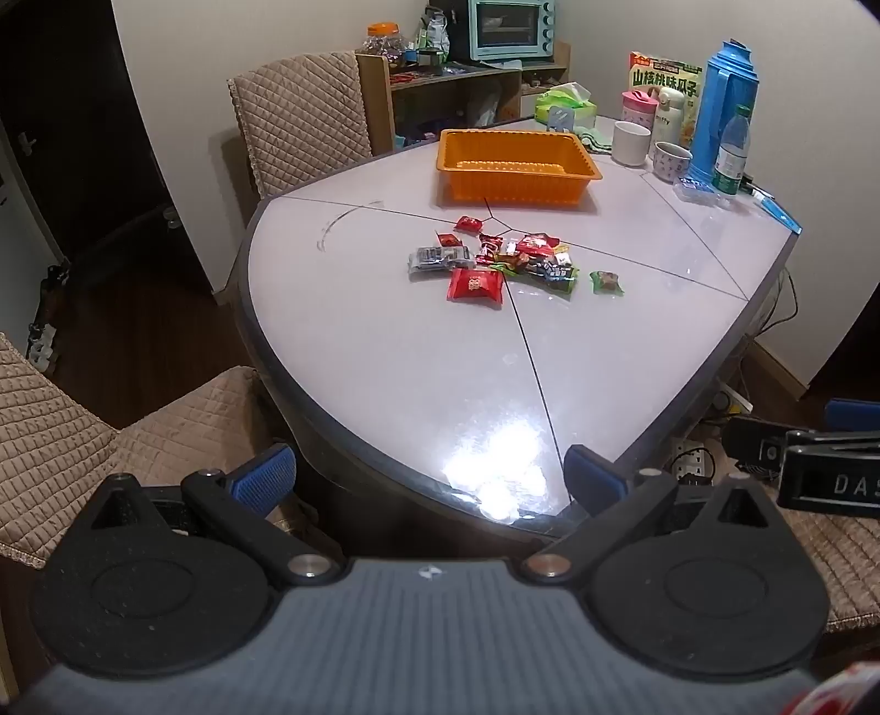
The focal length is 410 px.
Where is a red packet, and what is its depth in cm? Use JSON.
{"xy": [468, 284], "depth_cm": 50.4}
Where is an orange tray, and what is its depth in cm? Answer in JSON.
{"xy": [505, 177], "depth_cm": 62.4}
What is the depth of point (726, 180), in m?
0.624
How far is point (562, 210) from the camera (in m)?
0.646
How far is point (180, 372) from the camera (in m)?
1.435
